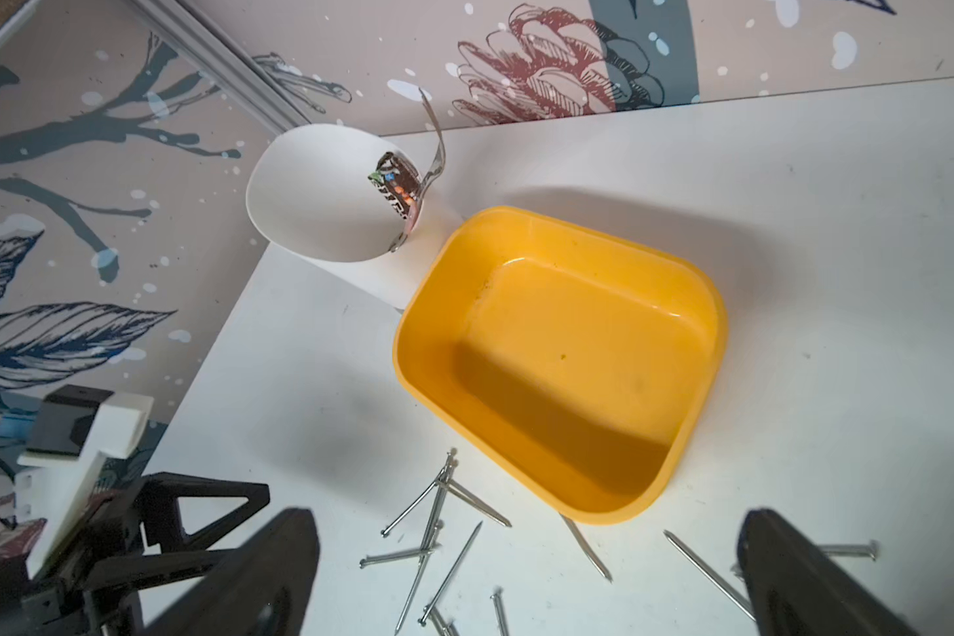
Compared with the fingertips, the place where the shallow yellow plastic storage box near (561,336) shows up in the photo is higher.
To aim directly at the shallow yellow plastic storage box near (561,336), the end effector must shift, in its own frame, down.
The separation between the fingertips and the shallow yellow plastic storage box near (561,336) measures 277 mm.
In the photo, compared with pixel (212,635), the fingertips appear higher.
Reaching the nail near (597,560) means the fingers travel 46 mm to the right, 196 mm down and 121 mm forward.
